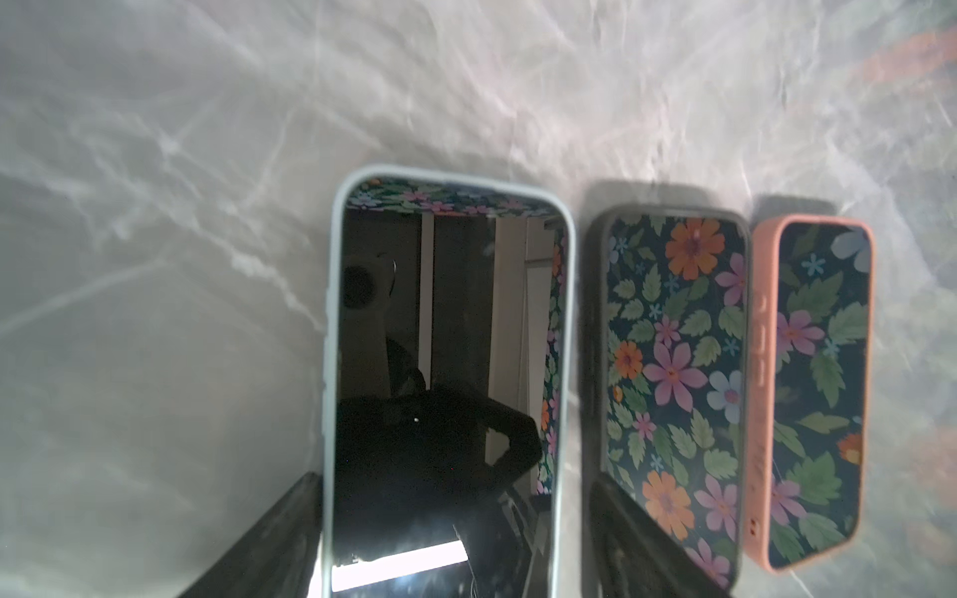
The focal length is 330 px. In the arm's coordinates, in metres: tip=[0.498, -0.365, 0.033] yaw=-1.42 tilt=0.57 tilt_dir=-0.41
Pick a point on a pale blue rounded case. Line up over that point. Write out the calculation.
Pale blue rounded case: pixel (332, 363)
Spot straight below the gripper: (441, 470)
Offset right in the image ≈ -0.033 m
Offset up in the image ≈ 0.034 m
Image right, in the arm's axes = (cos(yaw), sin(yaw)) = (cos(-1.42), sin(-1.42)) = (0.150, -0.989)
Image up, in the arm's axes = (-sin(yaw), cos(yaw)) = (0.989, 0.150)
Move = offset right × image right + offset up × image up = -0.033 × (0.150, -0.989) + 0.034 × (0.989, 0.150) = (0.029, 0.038) m
New position = tip + move = (0.498, -0.365) + (0.029, 0.038) = (0.527, -0.327) m
Distance to move = √(0.029² + 0.038²) = 0.048 m
Lined up before the move (within 0.02 m)? 0.048 ≥ 0.02, so no
